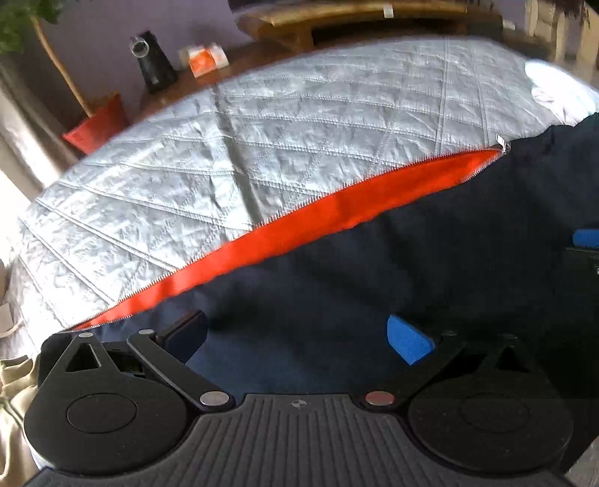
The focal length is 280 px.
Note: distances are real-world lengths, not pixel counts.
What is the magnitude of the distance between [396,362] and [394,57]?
42.8 centimetres

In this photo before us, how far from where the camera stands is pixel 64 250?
25.3 centimetres

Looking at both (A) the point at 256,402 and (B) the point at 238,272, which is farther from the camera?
(B) the point at 238,272

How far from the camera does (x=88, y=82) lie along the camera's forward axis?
2.582 ft

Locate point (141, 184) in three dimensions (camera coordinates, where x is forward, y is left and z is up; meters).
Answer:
(0.277, 0.179, 0.076)

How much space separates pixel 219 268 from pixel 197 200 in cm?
9.0

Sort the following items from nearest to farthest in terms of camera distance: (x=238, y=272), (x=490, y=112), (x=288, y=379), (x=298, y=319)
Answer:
(x=288, y=379) < (x=298, y=319) < (x=238, y=272) < (x=490, y=112)

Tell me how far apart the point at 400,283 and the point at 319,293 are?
4.7cm

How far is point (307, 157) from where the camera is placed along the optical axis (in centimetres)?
24.1

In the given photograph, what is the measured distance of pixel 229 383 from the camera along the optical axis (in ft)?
0.447

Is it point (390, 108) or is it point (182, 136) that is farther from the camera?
point (182, 136)

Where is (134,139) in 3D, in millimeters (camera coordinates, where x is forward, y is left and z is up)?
(346, 247, 168)

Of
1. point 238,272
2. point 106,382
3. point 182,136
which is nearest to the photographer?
point 106,382

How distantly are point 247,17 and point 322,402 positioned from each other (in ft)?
3.943

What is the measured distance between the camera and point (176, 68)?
93.5 centimetres

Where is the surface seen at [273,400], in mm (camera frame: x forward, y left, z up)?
(61, 6, -36)

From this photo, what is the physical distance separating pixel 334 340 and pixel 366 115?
0.751 ft

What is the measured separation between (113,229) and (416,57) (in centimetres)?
48.2

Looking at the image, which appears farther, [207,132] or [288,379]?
[207,132]

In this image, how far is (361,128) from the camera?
0.253 m

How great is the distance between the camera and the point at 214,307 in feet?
0.546

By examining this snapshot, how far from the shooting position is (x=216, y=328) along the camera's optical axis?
15.8 centimetres

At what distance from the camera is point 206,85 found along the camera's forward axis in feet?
2.428
